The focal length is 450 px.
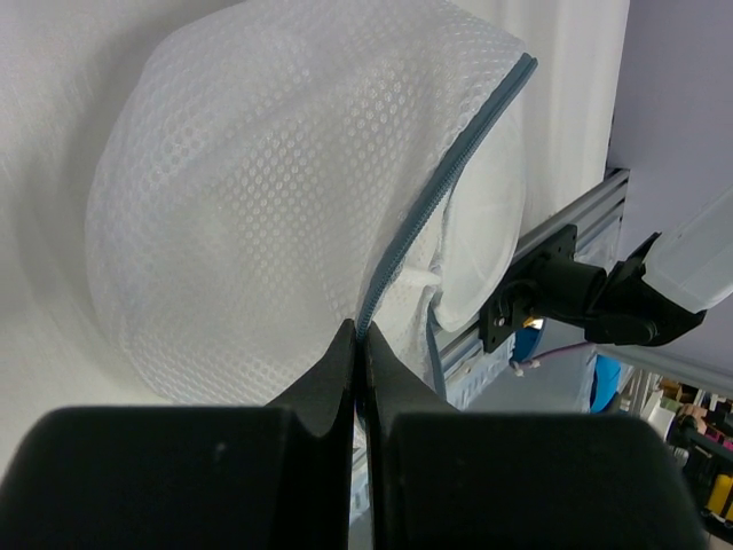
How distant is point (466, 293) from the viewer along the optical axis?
0.358 m

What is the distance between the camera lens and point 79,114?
152 millimetres

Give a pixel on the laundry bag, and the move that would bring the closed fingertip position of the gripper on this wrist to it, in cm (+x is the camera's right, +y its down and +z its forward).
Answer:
(265, 195), offset (-3.4, -4.8, 1.6)

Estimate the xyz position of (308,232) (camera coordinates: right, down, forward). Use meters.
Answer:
(-0.022, -0.017, 0.170)

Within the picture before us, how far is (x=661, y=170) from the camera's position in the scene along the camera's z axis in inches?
24.47

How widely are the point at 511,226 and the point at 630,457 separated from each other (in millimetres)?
352

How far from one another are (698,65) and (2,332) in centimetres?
72.0

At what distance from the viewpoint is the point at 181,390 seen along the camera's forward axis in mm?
186

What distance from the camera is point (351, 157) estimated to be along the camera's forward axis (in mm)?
158

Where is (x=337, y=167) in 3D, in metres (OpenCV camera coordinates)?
(-0.011, -0.039, 0.160)

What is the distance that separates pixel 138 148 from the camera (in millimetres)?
154

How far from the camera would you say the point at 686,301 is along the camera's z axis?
1.109 ft

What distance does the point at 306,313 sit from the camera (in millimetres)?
181

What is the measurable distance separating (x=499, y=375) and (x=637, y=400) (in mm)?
853

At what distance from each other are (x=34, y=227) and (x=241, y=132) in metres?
0.077

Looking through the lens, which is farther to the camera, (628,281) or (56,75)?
(628,281)

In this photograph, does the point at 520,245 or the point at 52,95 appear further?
the point at 520,245

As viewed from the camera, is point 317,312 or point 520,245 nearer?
point 317,312
